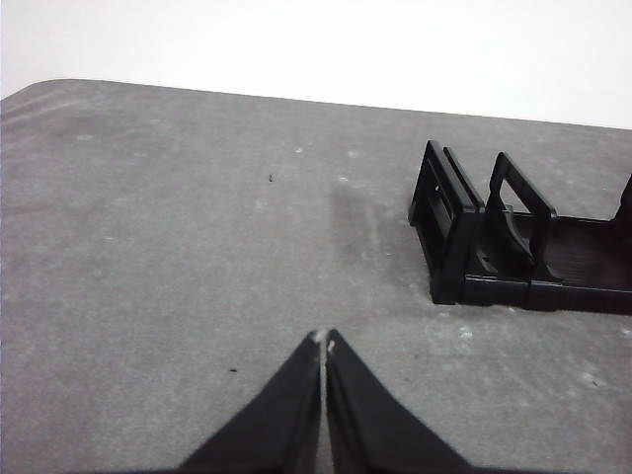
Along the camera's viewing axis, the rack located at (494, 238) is 0.390 m out.
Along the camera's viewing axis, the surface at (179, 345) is 0.267 m out.
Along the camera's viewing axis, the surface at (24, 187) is 0.403 m out.
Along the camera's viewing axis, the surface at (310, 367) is 0.099 m out.
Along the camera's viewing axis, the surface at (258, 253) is 0.353 m out.
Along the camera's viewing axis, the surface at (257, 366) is 0.259 m out.
